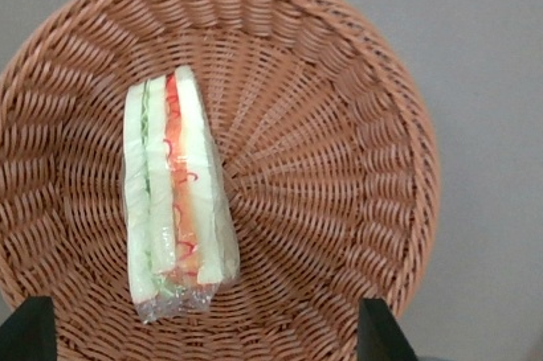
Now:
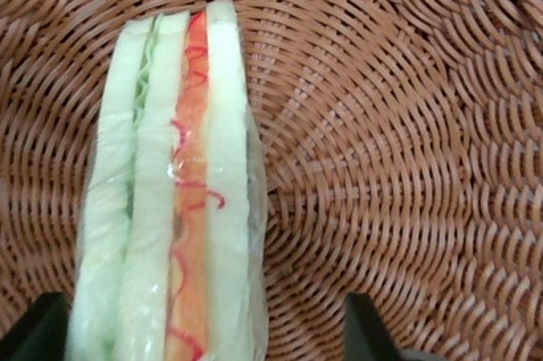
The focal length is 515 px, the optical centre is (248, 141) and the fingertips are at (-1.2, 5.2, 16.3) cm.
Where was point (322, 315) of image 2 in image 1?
[281, 251]
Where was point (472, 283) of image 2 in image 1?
[372, 216]
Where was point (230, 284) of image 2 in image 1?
[204, 214]
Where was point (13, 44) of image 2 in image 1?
[63, 111]
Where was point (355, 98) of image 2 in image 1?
[275, 110]
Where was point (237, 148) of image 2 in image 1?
[201, 148]
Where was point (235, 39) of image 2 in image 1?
[193, 88]
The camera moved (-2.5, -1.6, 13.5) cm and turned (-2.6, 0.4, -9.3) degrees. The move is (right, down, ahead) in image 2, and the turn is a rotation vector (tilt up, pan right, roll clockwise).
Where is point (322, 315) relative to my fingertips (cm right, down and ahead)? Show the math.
In image 1: (281, 251)
Lens distortion: small
With the camera's turn undone = (281, 251) rotated by (2.6, -0.4, 9.3) degrees = (261, 230)
Parallax in y = 230 − 315 = -85 px
Pixels from centre = 230 − 141 = 89 px
Depth = (focal length × move down − pixels from centre × move ahead) ÷ parallax = (515 × (-1.6) − 89 × 13.5) ÷ (-85) = (-824 − 1201.5) ÷ (-85) = -2025.5 ÷ (-85) = 23.8 cm
Right of the camera = (x − centre x) × depth ÷ focal length = (322 − 248) × 23.8 ÷ 515 = 3.4 cm
Down from the camera = (y − centre y) × depth ÷ focal length = (315 − 141) × 23.8 ÷ 515 = 8.0 cm
Offset = (right, down, depth) − fingertips = (3.4, 8.0, 23.8) − (-1.2, 5.2, 16.3) = (4.6, 2.8, 7.5) cm
Between the fingers? no
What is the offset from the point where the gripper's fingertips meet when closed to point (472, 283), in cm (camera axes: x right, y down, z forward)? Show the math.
In image 1: (372, 216)
Lens distortion: small
With the camera's turn undone = (372, 216) rotated by (2.6, -0.4, 9.3) degrees = (356, 211)
Parallax in x = 356 − 472 = -116 px
Pixels from centre = 356 − 248 = 108 px
Depth = (focal length × move right − pixels from centre × move ahead) ÷ parallax = (515 × (-2.5) − 108 × 13.5) ÷ (-116) = (-1287.5 − 1458) ÷ (-116) = -2745.5 ÷ (-116) = 23.7 cm
Right of the camera = (x − centre x) × depth ÷ focal length = (472 − 248) × 23.7 ÷ 515 = 10.3 cm
Down from the camera = (y − centre y) × depth ÷ focal length = (283 − 141) × 23.7 ÷ 515 = 6.5 cm
Offset = (right, down, depth) − fingertips = (10.3, 6.5, 23.7) − (-1.2, 5.2, 16.3) = (11.5, 1.3, 7.4) cm
Between the fingers? no
